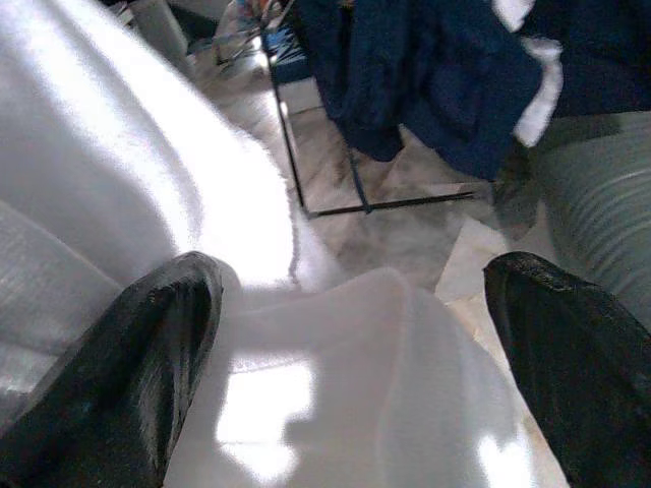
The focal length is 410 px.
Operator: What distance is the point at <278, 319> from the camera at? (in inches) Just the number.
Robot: 5.0
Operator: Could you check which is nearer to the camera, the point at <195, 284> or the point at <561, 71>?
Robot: point at <195, 284>
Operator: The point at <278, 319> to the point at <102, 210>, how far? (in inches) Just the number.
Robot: 2.4
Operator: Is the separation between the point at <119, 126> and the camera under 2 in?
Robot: No.
